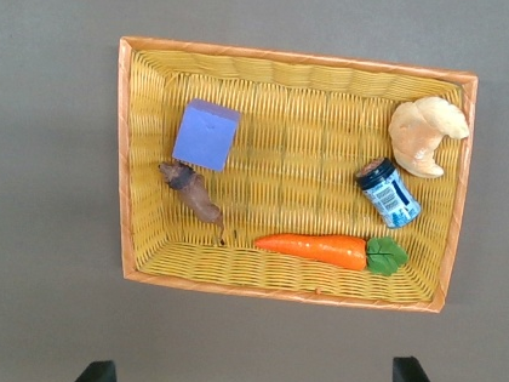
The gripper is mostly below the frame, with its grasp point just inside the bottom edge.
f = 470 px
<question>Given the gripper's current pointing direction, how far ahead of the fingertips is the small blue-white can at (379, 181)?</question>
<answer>394 millimeters.</answer>
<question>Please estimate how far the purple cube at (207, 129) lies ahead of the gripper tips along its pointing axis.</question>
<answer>371 millimeters.</answer>
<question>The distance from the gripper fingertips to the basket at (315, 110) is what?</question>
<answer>446 millimeters.</answer>
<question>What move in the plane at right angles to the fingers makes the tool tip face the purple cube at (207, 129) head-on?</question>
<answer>Left: 74 millimeters; up: 90 millimeters.</answer>
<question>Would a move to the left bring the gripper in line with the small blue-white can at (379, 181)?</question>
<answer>No.</answer>
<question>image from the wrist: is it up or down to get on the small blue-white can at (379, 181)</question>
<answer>Up.</answer>
